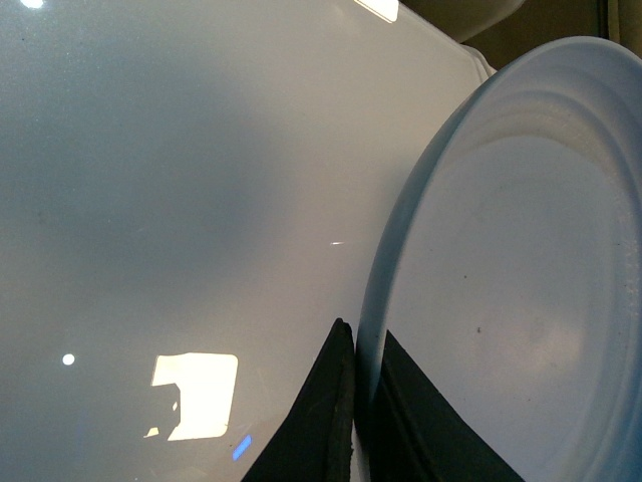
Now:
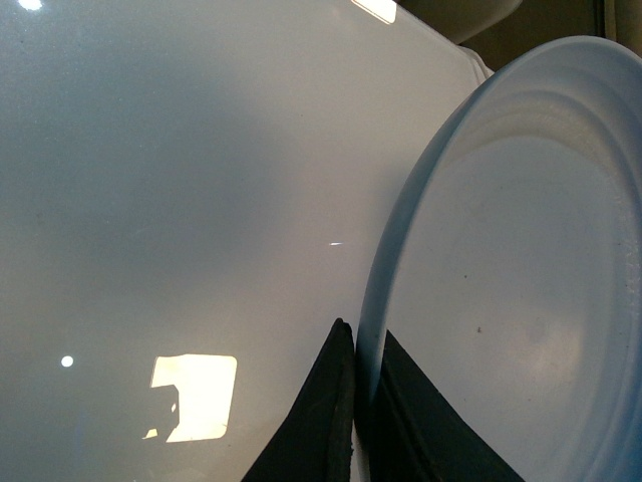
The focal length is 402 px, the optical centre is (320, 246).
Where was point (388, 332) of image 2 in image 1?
on the gripper
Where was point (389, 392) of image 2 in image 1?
on the gripper
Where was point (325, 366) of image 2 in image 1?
on the gripper
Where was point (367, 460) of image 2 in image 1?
on the gripper
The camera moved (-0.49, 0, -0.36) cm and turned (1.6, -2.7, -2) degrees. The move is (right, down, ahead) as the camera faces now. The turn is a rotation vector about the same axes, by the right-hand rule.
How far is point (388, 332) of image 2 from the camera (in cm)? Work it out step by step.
Match in image 1: it moves with the camera, so can't triangulate
Depth by eye ≈ 9.0 cm
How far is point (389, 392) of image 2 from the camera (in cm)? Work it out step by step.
Match in image 1: it moves with the camera, so can't triangulate
Depth by eye ≈ 7.5 cm
